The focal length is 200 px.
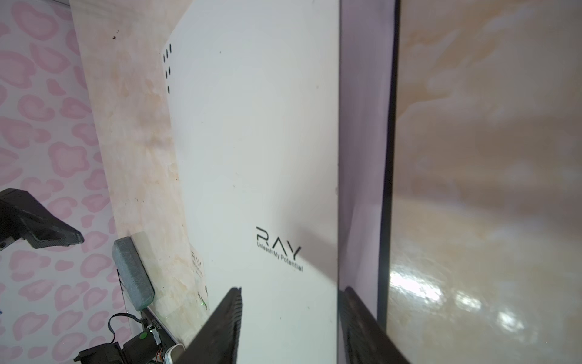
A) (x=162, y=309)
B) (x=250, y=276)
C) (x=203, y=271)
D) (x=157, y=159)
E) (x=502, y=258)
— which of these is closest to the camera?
(x=502, y=258)

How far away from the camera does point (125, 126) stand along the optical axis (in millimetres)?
399

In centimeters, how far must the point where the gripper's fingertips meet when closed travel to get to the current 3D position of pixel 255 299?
9.0

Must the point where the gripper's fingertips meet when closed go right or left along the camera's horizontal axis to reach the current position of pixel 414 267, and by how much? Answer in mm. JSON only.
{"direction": "right", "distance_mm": 80}

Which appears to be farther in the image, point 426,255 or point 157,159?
point 157,159

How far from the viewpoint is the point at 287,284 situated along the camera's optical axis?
0.14 m

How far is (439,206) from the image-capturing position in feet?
0.38

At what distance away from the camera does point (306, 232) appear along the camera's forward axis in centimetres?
12.0

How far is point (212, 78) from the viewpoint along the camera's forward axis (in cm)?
16.0

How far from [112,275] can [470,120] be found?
94.5cm

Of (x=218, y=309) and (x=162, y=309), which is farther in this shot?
(x=162, y=309)

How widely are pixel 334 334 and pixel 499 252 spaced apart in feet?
0.31

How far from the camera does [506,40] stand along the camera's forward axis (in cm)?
9.0

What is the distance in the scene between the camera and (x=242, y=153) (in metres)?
0.14

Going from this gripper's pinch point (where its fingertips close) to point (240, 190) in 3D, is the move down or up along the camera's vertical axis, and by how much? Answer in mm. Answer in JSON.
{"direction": "up", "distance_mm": 45}

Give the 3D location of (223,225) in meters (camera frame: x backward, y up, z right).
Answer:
(-0.189, -0.038, -0.061)

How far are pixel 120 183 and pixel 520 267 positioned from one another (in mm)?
645

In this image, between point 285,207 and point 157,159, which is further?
point 157,159

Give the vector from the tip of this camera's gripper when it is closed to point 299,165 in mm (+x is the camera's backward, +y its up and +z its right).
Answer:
(-17, 59, 7)

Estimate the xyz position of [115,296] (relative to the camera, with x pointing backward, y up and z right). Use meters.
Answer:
(-0.688, -0.361, -0.590)

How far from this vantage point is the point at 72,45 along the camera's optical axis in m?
0.55

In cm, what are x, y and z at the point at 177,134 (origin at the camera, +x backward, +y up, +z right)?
(-24.2, 5.3, -13.3)

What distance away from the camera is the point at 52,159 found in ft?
1.78

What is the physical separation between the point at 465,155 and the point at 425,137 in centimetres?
2.0

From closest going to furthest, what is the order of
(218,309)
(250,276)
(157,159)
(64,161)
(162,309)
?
(218,309) → (250,276) → (157,159) → (162,309) → (64,161)

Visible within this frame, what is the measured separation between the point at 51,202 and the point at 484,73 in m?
0.87

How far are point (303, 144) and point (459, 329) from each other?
0.449 ft
